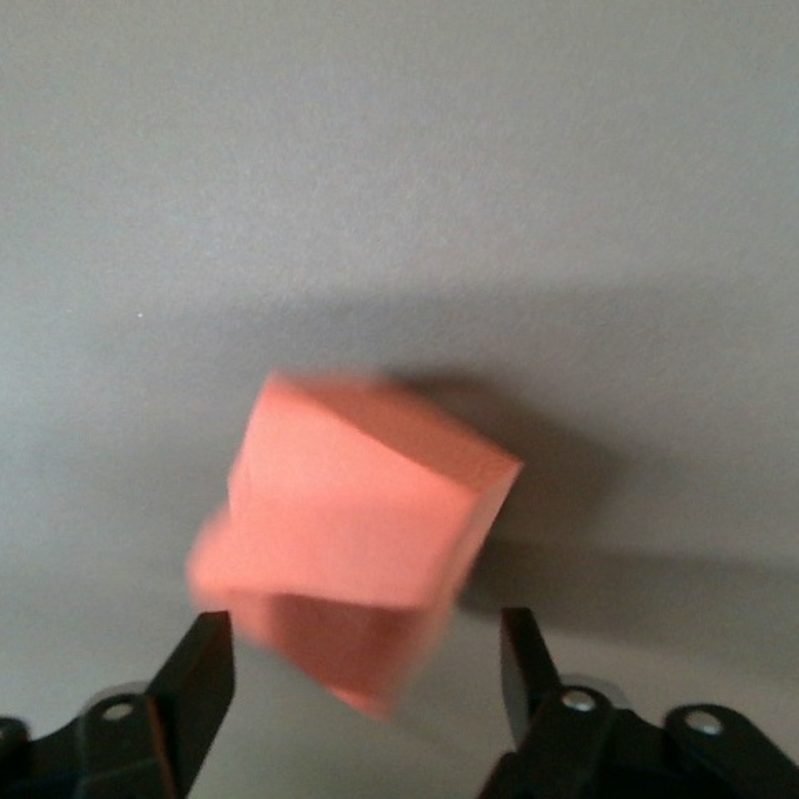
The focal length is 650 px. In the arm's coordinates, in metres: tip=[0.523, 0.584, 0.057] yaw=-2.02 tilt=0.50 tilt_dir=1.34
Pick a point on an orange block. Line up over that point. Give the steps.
Orange block: pixel (340, 550)
Where the gripper would land: (366, 636)
Gap right in the image ≈ 0.000 m
Gap up in the image ≈ 0.029 m
Image right, in the arm's axes = (cos(yaw), sin(yaw)) = (cos(-2.02), sin(-2.02)) = (-0.434, -0.901)
Image up, in the arm's axes = (-sin(yaw), cos(yaw)) = (0.901, -0.434)
Move = gap right × image right + gap up × image up = 0.000 × (-0.434, -0.901) + 0.029 × (0.901, -0.434) = (0.026, -0.013) m
New position = tip + move = (0.523, 0.584) + (0.026, -0.013) = (0.549, 0.571) m
Length of the move = √(0.026² + (-0.013)²) = 0.029 m
Lined up to begin with (within 0.02 m)? 0.029 ≥ 0.02, so no
